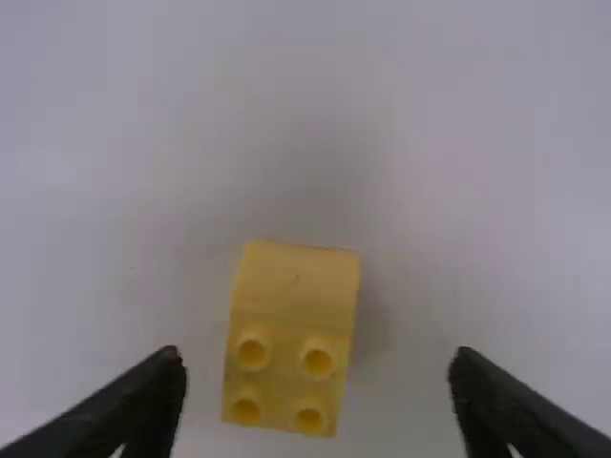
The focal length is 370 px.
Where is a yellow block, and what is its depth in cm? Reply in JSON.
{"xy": [291, 324], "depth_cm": 8.2}
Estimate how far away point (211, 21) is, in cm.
10.2
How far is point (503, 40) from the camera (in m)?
0.101
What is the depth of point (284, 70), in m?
0.104
